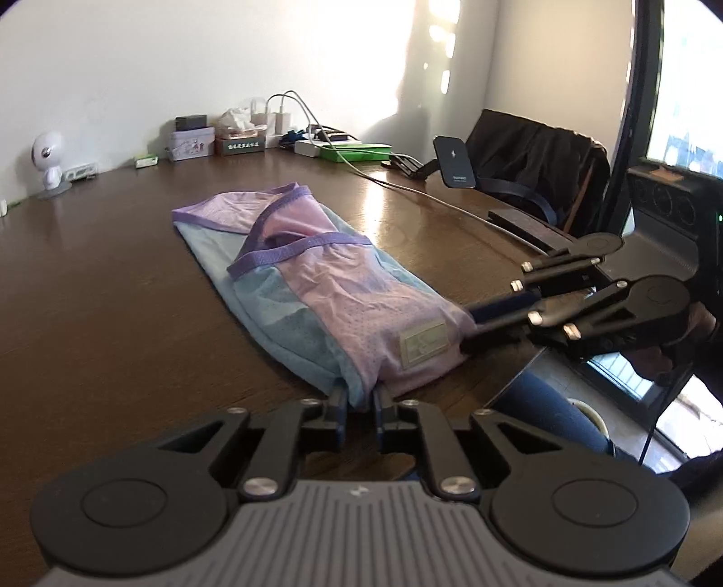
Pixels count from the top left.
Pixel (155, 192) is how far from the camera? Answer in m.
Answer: 0.413 m
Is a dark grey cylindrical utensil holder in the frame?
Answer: Nope
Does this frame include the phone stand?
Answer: Yep
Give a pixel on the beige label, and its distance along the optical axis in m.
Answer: (425, 346), 0.182 m
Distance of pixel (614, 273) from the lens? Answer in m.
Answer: 0.181 m
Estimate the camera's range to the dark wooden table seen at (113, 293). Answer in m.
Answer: 0.214 m
